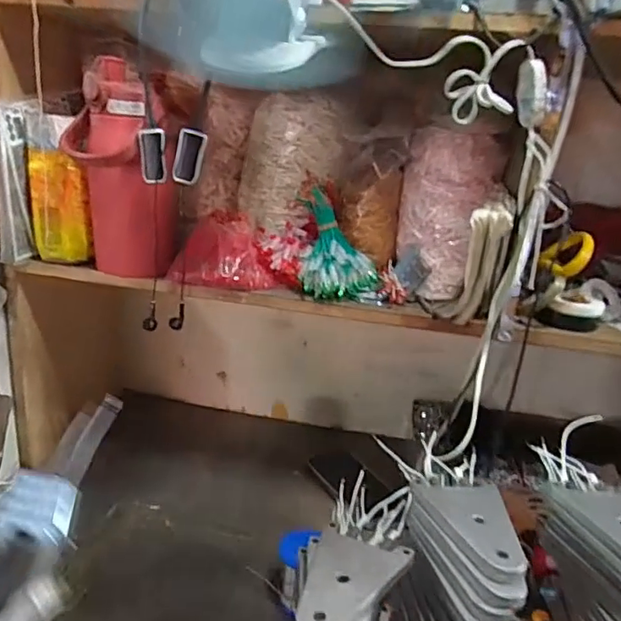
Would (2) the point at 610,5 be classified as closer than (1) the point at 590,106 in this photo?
Yes

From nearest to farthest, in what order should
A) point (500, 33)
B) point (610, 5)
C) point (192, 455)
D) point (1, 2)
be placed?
point (610, 5) → point (500, 33) → point (1, 2) → point (192, 455)

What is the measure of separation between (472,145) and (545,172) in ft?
0.451

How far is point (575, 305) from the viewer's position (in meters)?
0.566

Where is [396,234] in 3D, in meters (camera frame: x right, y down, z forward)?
(0.108, -0.095, 0.662)

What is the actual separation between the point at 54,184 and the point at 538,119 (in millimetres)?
511

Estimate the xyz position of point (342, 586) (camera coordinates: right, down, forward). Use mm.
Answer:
(21, 185, 354)

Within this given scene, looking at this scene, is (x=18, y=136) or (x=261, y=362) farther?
(x=261, y=362)

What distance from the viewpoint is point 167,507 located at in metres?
0.695

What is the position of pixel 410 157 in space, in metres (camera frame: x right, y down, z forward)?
(0.122, -0.186, 0.641)

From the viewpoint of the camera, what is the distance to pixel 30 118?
23.22 inches

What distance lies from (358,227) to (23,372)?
18.68 inches

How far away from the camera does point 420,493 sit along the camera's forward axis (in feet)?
1.350

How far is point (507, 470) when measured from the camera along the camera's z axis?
693mm

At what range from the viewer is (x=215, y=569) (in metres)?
0.589

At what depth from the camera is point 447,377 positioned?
0.802 metres

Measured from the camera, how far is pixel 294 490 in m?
0.737

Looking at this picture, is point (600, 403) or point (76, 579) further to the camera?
point (600, 403)

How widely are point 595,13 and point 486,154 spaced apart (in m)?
0.179

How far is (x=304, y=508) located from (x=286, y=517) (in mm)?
27

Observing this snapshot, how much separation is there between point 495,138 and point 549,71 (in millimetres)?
114

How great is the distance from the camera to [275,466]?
31.44 inches

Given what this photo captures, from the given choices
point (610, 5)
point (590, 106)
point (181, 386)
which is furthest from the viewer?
point (181, 386)
